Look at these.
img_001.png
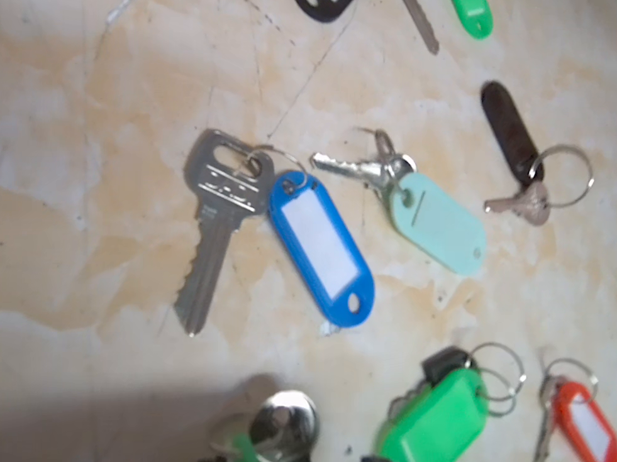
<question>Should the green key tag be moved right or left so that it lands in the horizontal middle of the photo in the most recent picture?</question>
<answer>Left.</answer>
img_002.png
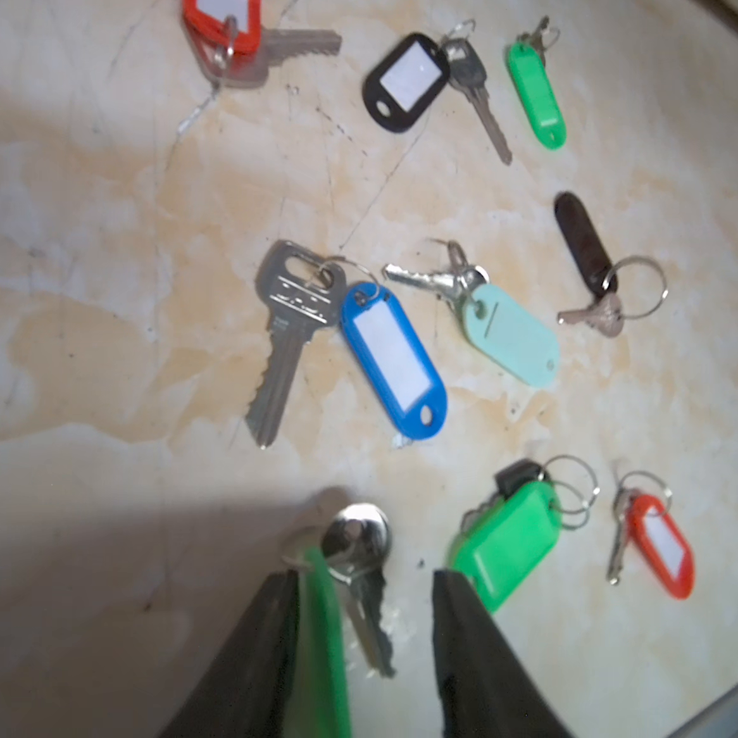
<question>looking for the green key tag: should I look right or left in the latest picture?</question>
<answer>Right.</answer>
